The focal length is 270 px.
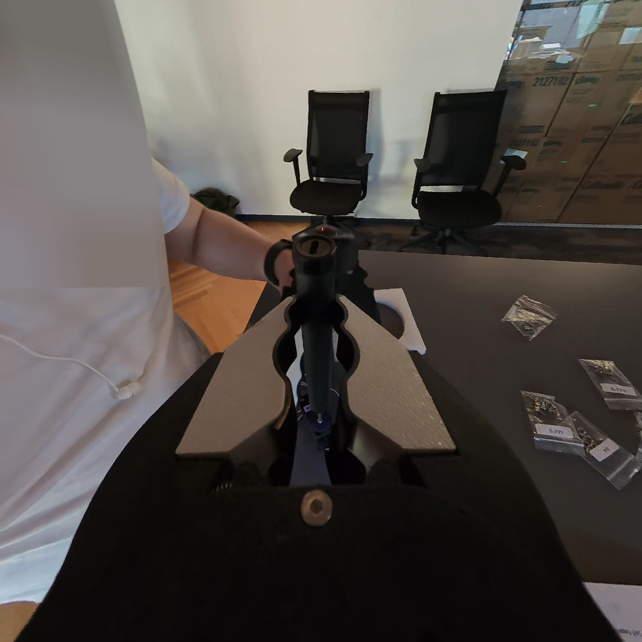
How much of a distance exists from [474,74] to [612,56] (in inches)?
30.89

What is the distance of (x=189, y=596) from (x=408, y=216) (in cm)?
278.1

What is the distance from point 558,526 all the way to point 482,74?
241.8 cm

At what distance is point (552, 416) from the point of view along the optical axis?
286 mm

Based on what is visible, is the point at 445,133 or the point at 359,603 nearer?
the point at 359,603

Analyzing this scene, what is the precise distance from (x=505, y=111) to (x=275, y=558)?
2.713m

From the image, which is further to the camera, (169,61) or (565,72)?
(169,61)

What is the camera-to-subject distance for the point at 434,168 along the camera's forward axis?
6.497 feet

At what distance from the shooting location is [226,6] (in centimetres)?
167.3

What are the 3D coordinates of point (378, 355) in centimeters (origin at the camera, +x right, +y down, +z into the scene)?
(2.0, 1.2, 9.3)

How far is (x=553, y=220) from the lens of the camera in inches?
93.68

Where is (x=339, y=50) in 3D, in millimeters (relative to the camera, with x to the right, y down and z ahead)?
(122, -1744, 1737)

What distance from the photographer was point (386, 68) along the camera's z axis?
69.22 inches

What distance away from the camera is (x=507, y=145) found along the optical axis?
6.676ft

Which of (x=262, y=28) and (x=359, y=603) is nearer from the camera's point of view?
(x=359, y=603)

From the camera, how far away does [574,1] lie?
4.913 feet

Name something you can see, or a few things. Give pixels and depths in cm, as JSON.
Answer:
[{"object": "white shirt", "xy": [87, 382], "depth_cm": 22.5}, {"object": "black screwdriver", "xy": [314, 350], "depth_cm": 14.0}, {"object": "blue horn", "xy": [319, 422], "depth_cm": 26.5}]

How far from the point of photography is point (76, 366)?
0.716 ft
